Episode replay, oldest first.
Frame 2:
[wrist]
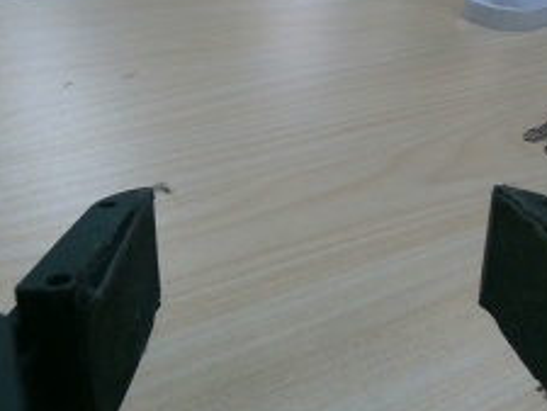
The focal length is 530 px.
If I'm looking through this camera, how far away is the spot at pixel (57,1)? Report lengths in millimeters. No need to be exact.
400 mm.
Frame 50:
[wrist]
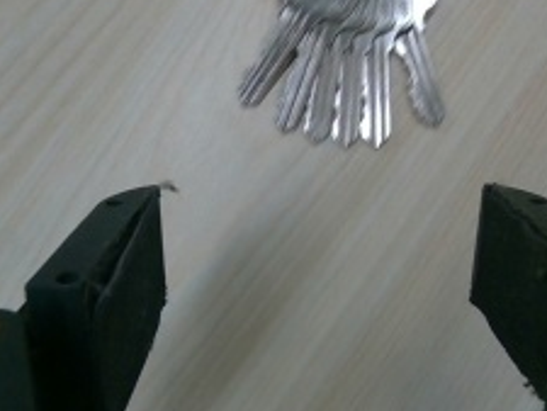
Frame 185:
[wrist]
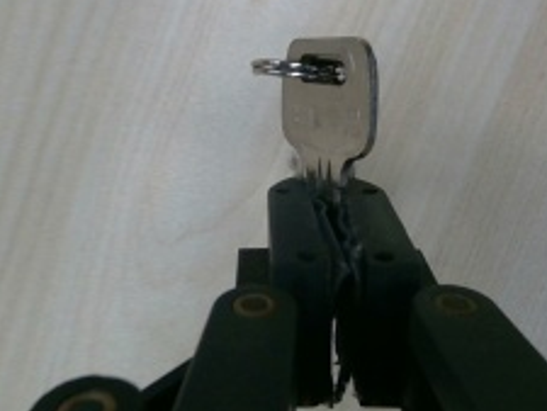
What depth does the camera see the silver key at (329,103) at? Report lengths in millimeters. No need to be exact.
Close to 100 mm.
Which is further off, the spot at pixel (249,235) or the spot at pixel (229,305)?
I'd go with the spot at pixel (249,235).
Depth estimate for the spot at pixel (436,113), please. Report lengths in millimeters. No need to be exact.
Approximately 142 mm.
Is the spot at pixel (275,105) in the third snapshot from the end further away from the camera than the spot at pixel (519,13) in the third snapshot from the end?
No
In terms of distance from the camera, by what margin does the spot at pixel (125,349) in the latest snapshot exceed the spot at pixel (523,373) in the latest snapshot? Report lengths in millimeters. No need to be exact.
It's 99 mm deeper.
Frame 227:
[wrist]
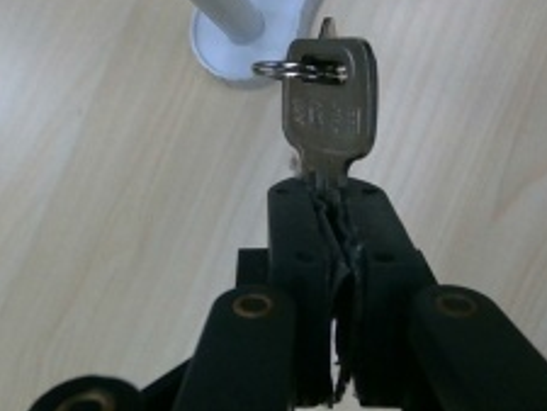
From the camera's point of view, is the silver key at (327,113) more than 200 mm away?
No
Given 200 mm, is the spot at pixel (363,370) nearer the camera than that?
Yes
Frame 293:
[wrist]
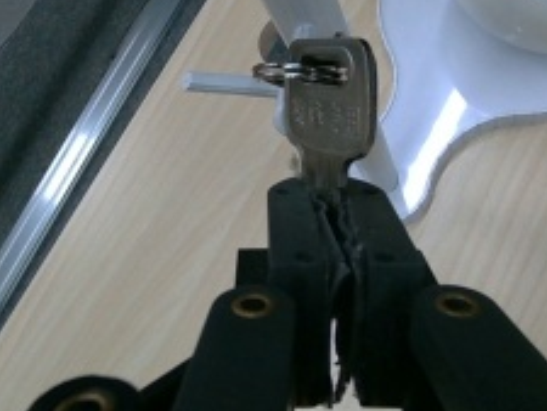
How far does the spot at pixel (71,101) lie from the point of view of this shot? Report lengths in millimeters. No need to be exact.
1196 mm.
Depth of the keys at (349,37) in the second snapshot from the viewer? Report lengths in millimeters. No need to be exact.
I'd say 160 mm.
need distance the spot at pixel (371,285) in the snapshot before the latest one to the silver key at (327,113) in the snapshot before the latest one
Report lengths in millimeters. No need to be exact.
About 48 mm, straight-line.
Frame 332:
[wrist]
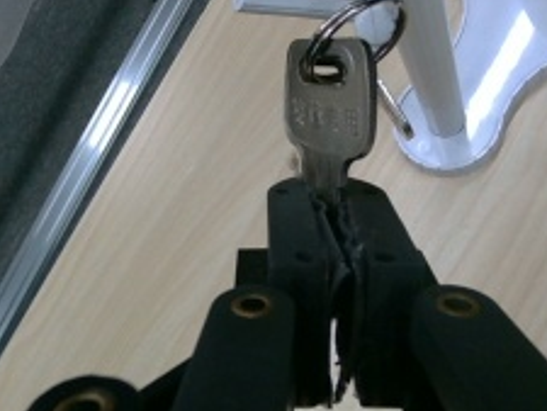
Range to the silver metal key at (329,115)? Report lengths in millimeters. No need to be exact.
Looks like 103 mm.
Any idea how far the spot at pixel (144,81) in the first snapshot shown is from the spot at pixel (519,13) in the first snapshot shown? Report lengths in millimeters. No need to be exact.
approx 295 mm
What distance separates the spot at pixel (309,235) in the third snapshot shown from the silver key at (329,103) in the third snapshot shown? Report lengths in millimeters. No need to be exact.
Around 27 mm, point to point.
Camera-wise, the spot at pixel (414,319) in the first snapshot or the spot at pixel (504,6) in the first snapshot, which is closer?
That would be the spot at pixel (414,319) in the first snapshot.
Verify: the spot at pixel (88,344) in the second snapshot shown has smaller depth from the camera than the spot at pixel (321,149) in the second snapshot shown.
Yes
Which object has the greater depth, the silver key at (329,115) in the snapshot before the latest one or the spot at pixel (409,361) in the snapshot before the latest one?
It would be the silver key at (329,115) in the snapshot before the latest one.
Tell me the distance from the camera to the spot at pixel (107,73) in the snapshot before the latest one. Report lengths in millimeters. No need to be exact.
Maybe 1176 mm.
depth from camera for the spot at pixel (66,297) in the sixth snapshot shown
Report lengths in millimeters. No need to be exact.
It's about 378 mm away.
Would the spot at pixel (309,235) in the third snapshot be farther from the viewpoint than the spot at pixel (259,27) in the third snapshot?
No
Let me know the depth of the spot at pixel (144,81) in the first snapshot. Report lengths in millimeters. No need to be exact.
297 mm.
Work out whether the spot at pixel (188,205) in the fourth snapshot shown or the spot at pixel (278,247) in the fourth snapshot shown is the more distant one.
The farther one is the spot at pixel (188,205) in the fourth snapshot shown.
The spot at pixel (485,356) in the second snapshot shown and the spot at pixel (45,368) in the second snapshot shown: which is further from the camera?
The spot at pixel (485,356) in the second snapshot shown is further away.
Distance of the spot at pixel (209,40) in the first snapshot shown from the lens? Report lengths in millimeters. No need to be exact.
358 mm or so.
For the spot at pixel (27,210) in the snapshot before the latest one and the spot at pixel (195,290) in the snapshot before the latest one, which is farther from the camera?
It would be the spot at pixel (27,210) in the snapshot before the latest one.
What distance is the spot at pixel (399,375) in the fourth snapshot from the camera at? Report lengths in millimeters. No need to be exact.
Its depth is about 79 mm.
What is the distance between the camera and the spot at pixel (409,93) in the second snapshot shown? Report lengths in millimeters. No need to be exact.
The spot at pixel (409,93) in the second snapshot shown sits about 157 mm away.
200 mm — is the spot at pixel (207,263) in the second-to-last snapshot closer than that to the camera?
No
